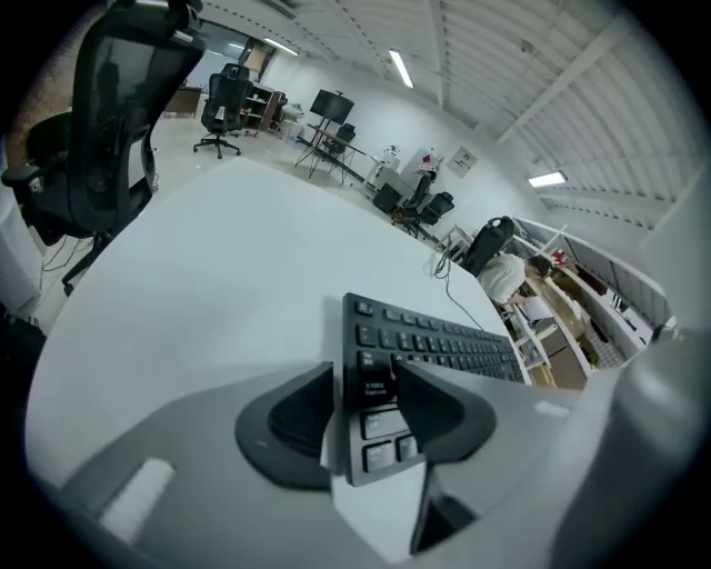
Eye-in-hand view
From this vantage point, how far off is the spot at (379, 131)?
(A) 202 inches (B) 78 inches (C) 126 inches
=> (C)
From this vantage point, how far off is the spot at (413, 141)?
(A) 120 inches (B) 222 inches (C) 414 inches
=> (A)
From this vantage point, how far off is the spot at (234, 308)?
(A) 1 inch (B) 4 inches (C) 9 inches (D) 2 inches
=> (B)
